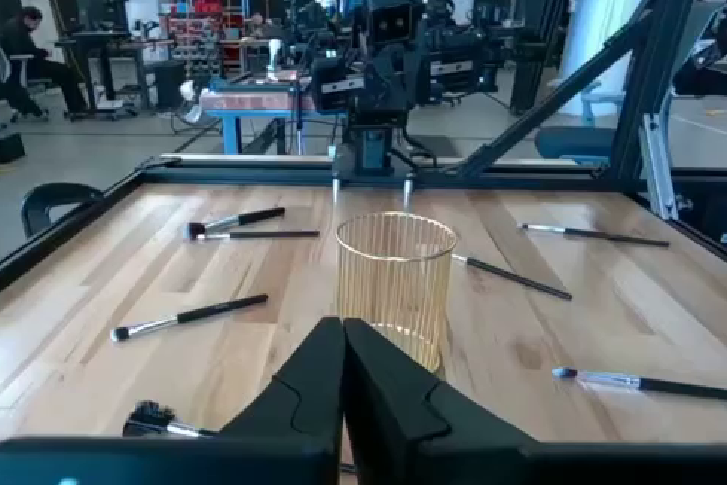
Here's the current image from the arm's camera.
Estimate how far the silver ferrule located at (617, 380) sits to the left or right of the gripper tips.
right: 20.7 cm
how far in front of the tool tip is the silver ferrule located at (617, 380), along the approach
18.9 cm
